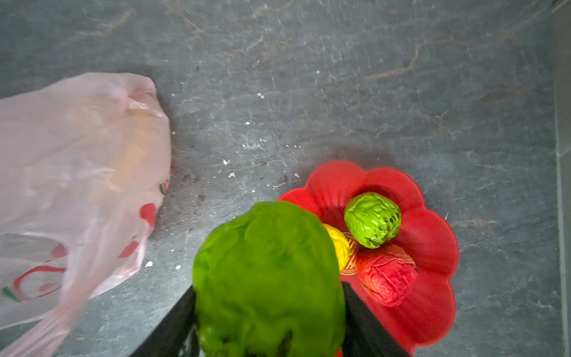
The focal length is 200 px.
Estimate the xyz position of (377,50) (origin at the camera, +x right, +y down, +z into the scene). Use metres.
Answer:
(0.186, -0.212, 0.354)

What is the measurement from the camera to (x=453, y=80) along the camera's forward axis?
0.34 metres

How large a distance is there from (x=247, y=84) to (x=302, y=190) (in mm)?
215

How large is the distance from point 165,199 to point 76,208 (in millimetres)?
160

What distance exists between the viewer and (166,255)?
1.114 feet

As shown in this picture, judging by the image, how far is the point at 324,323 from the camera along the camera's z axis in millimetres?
71

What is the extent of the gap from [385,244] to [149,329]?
1.278 feet

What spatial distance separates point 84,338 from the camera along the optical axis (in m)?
0.33

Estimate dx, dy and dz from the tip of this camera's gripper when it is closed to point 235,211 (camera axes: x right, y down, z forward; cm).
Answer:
(-6.3, 0.2, 24.5)

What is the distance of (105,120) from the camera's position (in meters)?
0.26

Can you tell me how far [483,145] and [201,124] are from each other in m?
0.47

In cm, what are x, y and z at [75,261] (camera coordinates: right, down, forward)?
(-16.9, 6.7, 17.1)

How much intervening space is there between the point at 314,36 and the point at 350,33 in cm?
6.5

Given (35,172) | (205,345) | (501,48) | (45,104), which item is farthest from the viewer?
(501,48)

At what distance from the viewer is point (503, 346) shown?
28.1 cm

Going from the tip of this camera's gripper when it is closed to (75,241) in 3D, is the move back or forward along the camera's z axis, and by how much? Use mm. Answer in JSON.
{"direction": "forward", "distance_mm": 87}

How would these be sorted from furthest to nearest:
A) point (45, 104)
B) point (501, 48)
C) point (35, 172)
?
point (501, 48), point (45, 104), point (35, 172)

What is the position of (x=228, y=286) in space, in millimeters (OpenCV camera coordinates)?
(-17, 38, 75)

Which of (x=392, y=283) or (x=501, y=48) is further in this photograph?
(x=501, y=48)

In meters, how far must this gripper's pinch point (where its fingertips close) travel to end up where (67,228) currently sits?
0.21

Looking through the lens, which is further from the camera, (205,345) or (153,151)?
(153,151)

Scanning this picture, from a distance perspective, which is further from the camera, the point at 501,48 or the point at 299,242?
the point at 501,48

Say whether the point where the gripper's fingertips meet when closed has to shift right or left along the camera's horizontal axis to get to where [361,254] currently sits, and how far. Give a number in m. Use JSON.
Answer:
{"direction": "right", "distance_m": 0.124}

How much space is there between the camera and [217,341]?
0.07 meters

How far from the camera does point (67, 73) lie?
0.41 m

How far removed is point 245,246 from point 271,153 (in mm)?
272

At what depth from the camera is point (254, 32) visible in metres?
0.38
